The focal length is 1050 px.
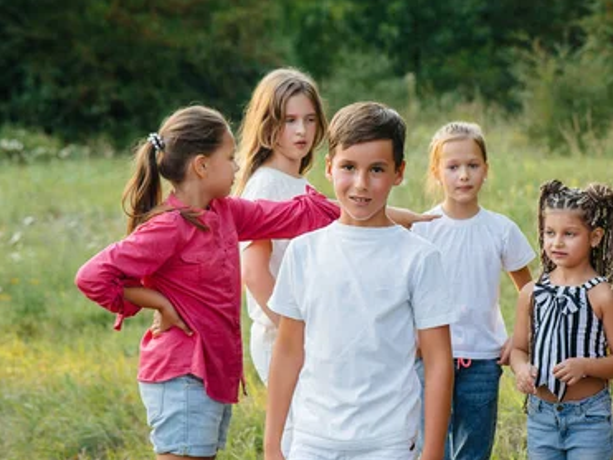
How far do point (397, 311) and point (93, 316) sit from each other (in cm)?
586

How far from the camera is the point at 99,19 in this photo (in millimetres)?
25100

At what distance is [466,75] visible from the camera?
89.8 feet

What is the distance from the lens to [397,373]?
2.88 m

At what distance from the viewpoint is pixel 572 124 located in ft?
47.0

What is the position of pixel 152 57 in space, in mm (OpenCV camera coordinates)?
(-3732, -4207, 25791)

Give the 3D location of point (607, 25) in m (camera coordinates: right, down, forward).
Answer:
(5.48, -3.72, 18.77)

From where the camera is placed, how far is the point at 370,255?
2.93 m

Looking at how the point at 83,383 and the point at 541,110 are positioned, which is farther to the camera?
the point at 541,110

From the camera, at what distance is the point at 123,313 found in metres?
3.51

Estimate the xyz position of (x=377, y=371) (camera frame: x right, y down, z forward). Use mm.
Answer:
(196, 389, 2874)

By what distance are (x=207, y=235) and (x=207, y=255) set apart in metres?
0.07

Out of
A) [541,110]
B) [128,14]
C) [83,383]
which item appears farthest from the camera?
[128,14]

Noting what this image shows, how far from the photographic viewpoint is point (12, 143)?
63.5 ft

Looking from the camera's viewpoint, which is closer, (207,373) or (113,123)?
(207,373)

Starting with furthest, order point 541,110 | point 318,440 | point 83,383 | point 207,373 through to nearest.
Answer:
point 541,110 → point 83,383 → point 207,373 → point 318,440

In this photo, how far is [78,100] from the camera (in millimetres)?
24797

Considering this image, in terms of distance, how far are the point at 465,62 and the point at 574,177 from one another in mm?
18233

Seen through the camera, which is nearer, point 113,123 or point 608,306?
point 608,306

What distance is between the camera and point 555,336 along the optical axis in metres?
3.39

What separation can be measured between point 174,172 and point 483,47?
2584 cm

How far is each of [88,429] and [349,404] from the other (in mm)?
3325

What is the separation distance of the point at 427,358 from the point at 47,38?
76.2 ft
